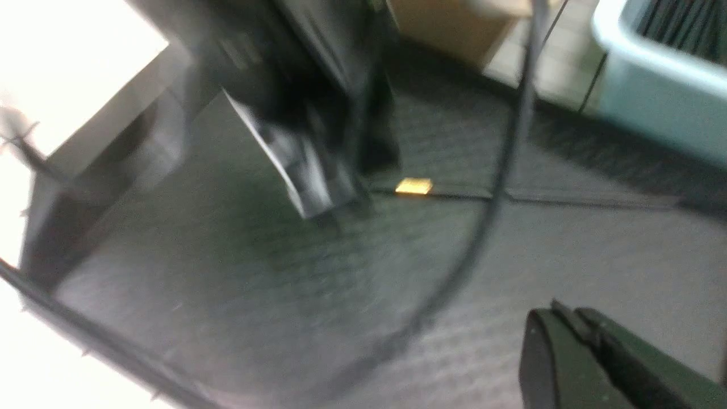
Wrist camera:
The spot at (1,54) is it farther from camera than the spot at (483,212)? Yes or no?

Yes.

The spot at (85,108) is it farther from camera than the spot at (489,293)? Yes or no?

Yes.

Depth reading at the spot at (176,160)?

362 millimeters.

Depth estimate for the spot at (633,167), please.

372 millimeters.

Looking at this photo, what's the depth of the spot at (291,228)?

337 millimeters.

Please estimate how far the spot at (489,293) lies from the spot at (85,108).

316 millimeters.

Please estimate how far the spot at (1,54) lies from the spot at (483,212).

390 millimeters.

